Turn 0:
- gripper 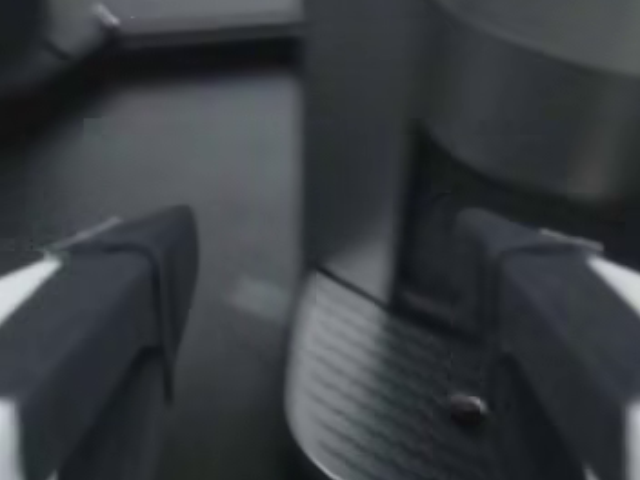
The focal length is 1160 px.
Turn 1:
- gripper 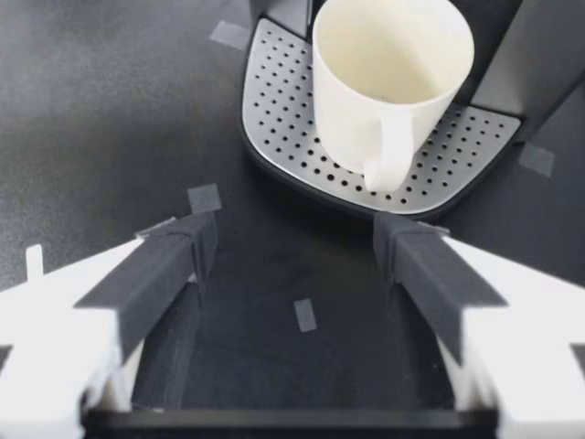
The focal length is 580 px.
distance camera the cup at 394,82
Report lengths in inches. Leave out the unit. 14.3
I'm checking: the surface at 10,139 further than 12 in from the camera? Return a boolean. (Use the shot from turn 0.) true
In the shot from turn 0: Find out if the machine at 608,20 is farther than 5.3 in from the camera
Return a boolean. true
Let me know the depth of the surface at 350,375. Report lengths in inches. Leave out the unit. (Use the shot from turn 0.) 19.5
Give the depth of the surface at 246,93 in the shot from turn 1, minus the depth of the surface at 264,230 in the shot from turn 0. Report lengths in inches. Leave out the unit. -9.0
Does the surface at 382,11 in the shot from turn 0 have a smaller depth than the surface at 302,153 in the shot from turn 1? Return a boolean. false
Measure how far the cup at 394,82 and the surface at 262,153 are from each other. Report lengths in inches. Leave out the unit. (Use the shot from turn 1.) 3.7
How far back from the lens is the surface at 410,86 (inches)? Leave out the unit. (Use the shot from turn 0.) 17.2
